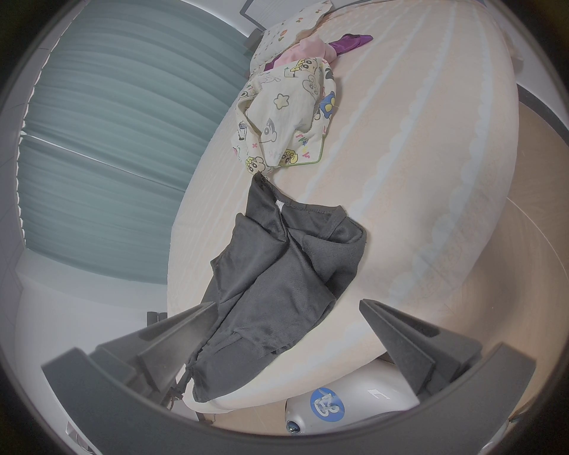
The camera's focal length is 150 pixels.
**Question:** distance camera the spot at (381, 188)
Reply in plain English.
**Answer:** That's 5.2 inches.

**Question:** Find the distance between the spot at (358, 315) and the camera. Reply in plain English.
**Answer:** Approximately 4.7 inches.

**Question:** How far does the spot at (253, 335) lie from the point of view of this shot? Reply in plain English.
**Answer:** 6.6 inches.

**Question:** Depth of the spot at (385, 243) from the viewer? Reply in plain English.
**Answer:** 4.7 inches from the camera.

